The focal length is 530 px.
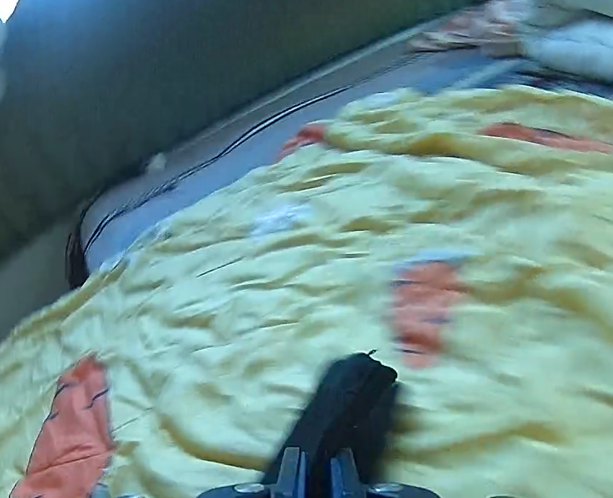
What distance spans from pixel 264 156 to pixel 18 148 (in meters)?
0.731

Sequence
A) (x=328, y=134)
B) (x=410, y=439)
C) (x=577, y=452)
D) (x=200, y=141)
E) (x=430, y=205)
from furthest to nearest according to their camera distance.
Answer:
(x=200, y=141)
(x=328, y=134)
(x=430, y=205)
(x=410, y=439)
(x=577, y=452)

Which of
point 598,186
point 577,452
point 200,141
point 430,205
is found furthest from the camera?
point 200,141

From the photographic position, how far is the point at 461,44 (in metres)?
1.040

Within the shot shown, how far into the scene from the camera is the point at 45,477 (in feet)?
1.019

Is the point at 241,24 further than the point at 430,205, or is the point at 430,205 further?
the point at 241,24

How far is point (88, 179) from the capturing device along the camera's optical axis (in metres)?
1.241

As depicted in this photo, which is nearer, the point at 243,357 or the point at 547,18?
the point at 243,357

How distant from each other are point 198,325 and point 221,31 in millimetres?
1079

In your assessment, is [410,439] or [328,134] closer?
[410,439]

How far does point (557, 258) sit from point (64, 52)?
1225 millimetres

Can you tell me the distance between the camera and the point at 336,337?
0.311 meters

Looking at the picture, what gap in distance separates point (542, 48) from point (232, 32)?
83.6 centimetres

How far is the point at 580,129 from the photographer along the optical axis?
0.420 meters

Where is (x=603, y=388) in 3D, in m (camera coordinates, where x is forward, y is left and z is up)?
(0.197, -0.125, -0.055)

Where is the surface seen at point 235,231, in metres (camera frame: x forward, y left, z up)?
(0.522, 0.068, 0.018)

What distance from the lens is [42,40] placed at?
3.667 ft

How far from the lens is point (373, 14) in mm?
1418

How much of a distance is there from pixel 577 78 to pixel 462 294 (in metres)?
0.507

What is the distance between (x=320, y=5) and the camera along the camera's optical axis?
4.449 feet

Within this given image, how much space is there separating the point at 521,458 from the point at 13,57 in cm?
132.7

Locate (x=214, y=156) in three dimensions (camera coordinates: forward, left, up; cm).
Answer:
(99.6, 17.1, 17.5)

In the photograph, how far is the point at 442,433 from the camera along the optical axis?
0.218 m
